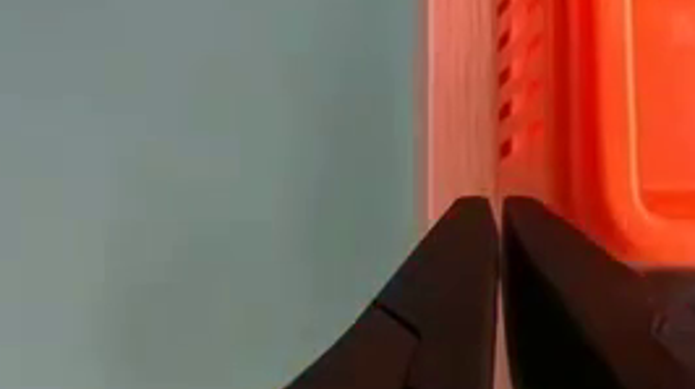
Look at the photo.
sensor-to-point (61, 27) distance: 11.9 inches
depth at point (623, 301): 3.0 inches
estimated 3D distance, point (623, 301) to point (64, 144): 10.0 inches
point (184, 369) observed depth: 11.8 inches
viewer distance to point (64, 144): 11.8 inches
